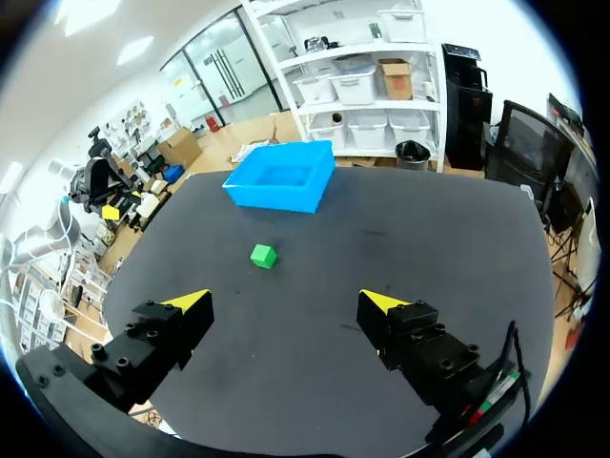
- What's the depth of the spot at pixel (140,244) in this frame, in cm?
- Around 57.7 centimetres.
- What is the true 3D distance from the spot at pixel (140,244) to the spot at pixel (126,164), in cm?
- 323.9 centimetres
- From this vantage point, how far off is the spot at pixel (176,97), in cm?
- Looks like 346.9 centimetres.
